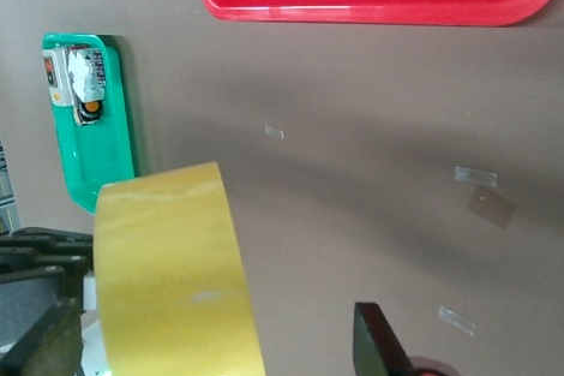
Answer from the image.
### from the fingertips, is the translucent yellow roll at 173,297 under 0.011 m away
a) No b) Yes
a)

